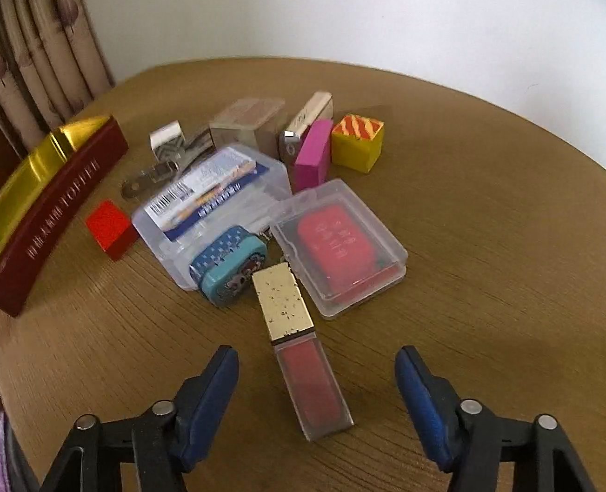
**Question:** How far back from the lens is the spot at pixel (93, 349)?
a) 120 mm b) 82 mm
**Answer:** a

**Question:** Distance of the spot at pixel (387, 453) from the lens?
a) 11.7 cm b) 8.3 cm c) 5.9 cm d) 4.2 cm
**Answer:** b

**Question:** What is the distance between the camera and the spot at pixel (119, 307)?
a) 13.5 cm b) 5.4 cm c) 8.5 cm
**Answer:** a

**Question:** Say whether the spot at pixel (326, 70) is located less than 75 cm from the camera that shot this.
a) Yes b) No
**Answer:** a

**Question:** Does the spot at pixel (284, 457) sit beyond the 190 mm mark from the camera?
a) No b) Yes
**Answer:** a

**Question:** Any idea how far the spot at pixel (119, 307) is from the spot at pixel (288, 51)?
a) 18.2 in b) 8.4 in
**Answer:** a

